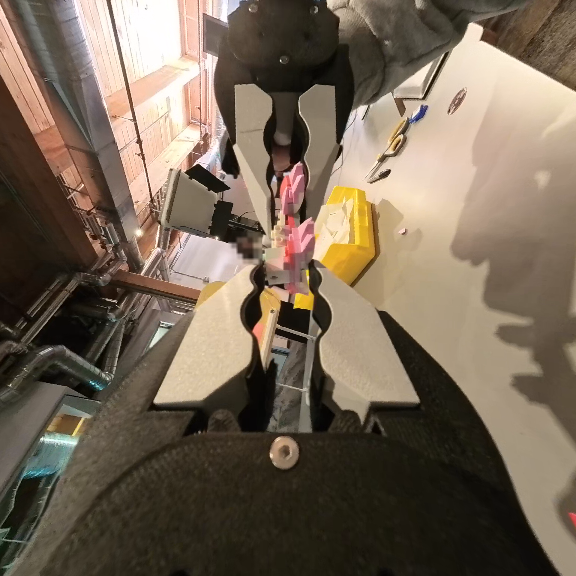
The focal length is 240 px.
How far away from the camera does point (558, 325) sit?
0.596 feet

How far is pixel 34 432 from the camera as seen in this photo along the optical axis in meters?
2.112

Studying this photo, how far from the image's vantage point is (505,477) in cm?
5.0

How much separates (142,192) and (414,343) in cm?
503.2

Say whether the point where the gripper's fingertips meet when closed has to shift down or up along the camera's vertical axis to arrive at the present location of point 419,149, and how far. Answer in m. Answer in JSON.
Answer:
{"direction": "up", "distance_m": 0.248}

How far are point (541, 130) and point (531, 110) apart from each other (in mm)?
37

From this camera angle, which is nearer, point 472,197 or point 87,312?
point 472,197

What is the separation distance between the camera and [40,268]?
285.8 centimetres

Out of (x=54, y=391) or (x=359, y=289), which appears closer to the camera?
(x=359, y=289)

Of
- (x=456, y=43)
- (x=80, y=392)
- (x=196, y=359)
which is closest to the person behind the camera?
(x=196, y=359)

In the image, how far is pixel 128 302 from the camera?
10.488 ft

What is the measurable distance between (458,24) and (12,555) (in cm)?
521.2

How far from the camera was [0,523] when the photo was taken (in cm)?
234.3

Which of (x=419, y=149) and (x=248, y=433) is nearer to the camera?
(x=248, y=433)

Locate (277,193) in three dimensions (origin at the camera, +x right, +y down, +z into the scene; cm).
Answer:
(-1.2, -11.7, 30.0)

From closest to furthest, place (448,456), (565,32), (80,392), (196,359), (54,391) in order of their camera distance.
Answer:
(448,456) < (196,359) < (565,32) < (54,391) < (80,392)

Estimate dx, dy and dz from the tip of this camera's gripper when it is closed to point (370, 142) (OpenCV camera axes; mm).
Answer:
(271, -463, 643)

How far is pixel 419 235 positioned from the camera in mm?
380

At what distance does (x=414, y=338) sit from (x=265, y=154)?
0.297 metres

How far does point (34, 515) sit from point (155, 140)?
5751 millimetres

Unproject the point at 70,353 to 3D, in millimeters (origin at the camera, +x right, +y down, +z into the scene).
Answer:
(-2247, 682, 2502)

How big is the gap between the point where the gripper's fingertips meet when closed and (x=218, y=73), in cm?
13.4

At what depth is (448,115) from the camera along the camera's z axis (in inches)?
15.72

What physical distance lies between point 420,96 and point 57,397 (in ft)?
10.992

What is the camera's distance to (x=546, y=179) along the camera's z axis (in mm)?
218

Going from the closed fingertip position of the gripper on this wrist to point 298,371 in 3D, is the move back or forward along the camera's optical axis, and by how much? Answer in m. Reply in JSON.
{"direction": "forward", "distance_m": 3.373}

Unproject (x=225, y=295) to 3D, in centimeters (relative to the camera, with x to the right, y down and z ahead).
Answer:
(-2.6, 0.3, 10.3)
